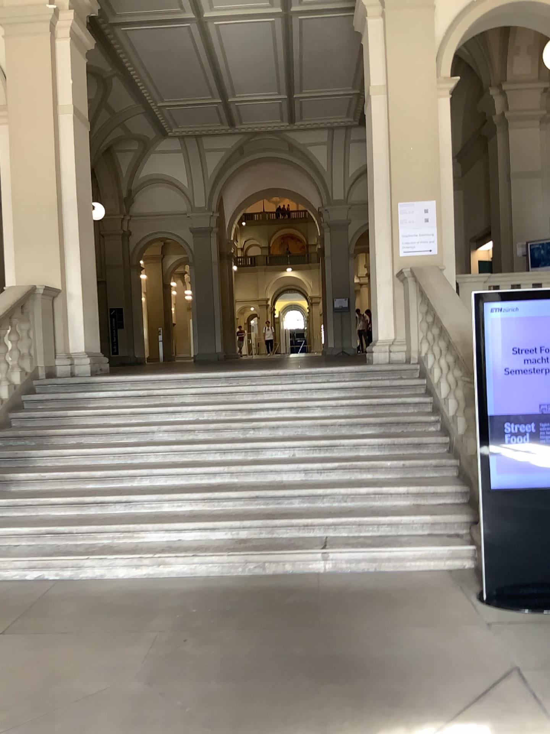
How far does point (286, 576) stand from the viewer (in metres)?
4.07

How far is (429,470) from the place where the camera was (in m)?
4.98

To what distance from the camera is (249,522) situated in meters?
4.47

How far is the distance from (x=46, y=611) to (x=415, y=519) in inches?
100

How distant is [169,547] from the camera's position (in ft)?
14.4

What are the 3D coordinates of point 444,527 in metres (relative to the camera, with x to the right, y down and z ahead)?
(1.22, 1.21, 4.39)

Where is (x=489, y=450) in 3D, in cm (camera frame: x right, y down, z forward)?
(130, 55, 368)

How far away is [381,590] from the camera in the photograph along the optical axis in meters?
3.81

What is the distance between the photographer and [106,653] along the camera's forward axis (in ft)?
10.3

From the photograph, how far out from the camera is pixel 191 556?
4359 millimetres

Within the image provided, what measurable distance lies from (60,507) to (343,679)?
2700mm

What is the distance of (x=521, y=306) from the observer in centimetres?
356

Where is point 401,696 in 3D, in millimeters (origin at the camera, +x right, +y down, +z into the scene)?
(553, 1466, 2660)

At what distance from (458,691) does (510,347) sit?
1869 millimetres

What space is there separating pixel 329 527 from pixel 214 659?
1.54 m

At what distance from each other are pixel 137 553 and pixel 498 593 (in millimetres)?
2417

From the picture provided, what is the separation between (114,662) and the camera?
305 centimetres
